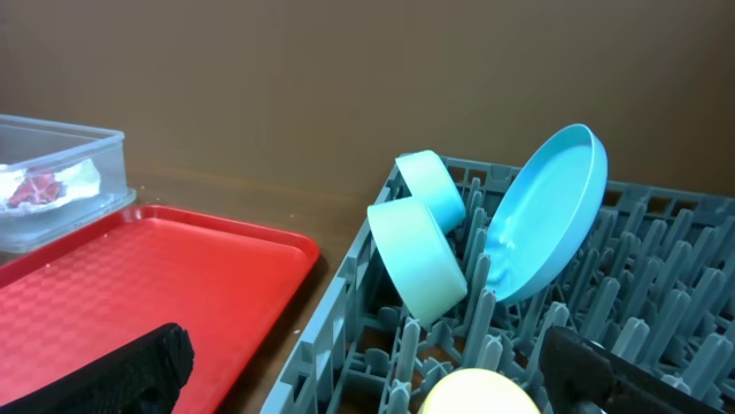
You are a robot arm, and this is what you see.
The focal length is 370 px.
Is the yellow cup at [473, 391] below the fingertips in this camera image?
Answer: Yes.
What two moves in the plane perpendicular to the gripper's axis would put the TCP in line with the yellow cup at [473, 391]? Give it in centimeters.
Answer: Shift 5 cm to the right and 8 cm down.
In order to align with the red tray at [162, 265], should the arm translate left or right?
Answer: I'd say left.
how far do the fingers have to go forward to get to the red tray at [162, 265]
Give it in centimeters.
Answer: Still 29 cm.
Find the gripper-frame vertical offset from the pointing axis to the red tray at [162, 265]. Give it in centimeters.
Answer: In the gripper's own frame, the vertical correction needed to align with the red tray at [162, 265] is 17 cm down.
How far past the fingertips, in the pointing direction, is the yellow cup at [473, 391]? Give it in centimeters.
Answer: 5 cm in the pointing direction.
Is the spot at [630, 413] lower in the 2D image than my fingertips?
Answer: Yes.
